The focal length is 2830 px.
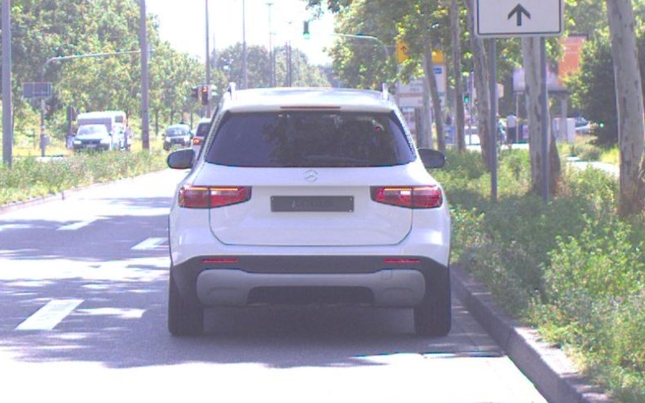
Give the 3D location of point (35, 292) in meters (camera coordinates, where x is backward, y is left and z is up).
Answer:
(-22.47, 2.28, -0.72)

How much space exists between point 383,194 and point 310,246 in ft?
1.81

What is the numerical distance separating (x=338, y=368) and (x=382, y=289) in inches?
55.7

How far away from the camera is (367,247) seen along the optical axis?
17.3 meters

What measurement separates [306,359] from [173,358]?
79cm

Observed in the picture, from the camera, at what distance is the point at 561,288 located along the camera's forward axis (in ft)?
60.1

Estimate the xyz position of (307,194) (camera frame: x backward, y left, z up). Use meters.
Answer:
(-17.36, 0.09, 0.04)

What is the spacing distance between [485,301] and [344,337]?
11.5 ft

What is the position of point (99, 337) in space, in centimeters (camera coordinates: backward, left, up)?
(-1811, 143, -87)

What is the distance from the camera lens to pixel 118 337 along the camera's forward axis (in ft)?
59.6

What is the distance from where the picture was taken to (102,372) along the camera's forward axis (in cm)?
1579

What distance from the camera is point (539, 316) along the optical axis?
700 inches

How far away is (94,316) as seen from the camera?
19.7 meters

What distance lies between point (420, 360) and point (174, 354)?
1.55 meters

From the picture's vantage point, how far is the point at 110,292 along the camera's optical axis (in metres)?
22.5

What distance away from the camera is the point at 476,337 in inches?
712

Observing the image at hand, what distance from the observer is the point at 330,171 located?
1731 centimetres

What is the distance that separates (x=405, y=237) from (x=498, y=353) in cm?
90
